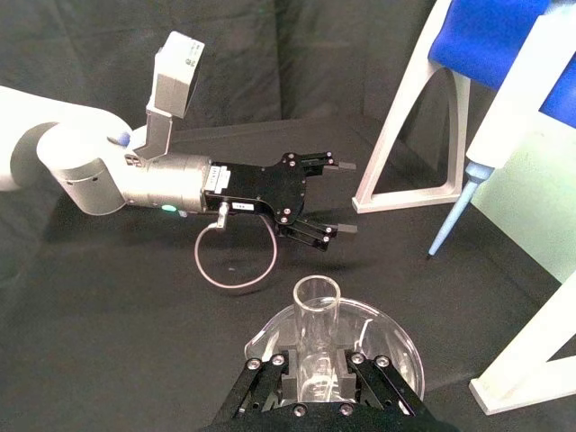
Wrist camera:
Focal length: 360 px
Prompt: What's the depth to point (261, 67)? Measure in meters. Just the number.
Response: 0.686

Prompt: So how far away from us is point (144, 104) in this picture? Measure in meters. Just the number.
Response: 0.695

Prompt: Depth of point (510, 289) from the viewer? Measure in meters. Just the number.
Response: 0.393

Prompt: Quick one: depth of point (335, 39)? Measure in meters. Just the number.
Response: 0.687

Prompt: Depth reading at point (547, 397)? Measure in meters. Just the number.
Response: 0.286

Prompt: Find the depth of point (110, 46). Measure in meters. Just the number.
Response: 0.624

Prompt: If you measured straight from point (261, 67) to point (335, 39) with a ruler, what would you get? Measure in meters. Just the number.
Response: 0.155

